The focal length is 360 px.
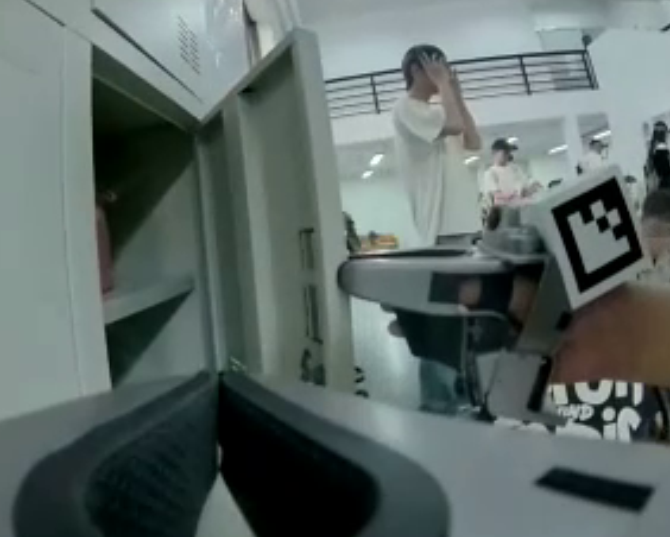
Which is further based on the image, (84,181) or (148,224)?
(148,224)

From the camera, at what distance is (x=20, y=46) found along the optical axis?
0.118 m

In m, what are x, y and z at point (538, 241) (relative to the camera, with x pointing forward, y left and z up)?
(0.229, -0.128, 0.013)

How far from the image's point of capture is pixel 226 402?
0.339 ft

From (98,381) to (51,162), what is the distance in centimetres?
14.3

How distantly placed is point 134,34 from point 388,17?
21.356 feet

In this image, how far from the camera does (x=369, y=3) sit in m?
5.111

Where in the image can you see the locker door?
[281,212]

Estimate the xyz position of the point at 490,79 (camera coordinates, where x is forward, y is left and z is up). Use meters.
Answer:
(5.503, -2.704, 2.895)

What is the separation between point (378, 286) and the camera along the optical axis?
9.93 inches

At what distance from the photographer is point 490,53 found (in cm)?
539.6

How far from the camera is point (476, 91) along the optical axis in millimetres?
5569

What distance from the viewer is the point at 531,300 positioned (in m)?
0.228

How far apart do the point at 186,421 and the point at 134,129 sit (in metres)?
0.433

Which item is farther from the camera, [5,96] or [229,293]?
[229,293]

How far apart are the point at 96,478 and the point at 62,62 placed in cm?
23.3

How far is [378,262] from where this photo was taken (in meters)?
0.253

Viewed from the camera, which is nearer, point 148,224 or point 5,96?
point 5,96
